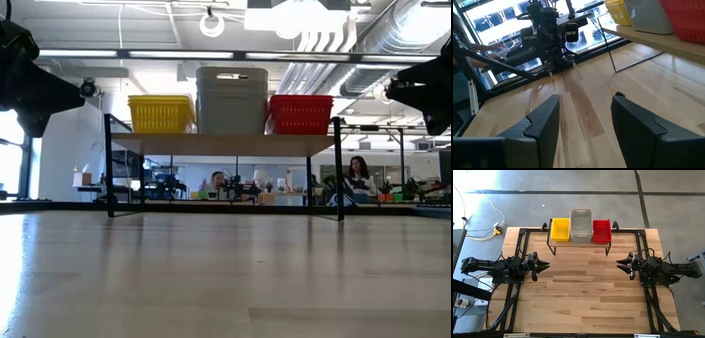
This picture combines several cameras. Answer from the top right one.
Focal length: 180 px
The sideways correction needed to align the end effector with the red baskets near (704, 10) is 12.3 centimetres to the right.
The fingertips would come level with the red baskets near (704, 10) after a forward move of 8.7 centimetres.
